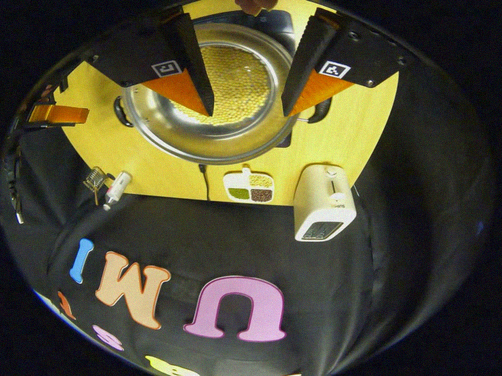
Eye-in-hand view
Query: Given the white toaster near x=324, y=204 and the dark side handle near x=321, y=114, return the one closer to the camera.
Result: dark side handle
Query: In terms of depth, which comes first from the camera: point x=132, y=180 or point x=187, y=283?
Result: point x=187, y=283
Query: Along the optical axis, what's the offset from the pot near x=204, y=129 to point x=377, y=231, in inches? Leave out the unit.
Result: 7.5
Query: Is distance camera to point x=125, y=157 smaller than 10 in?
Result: no
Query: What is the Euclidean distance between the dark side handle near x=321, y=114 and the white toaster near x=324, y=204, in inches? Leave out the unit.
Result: 8.6
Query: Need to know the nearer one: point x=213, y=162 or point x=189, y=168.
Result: point x=213, y=162
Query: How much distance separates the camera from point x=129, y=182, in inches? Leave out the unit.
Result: 22.8
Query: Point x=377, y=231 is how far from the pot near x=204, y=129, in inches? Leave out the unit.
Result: 26.8
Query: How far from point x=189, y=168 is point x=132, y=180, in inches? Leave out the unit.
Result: 12.5
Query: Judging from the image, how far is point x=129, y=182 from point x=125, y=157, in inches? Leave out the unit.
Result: 6.9
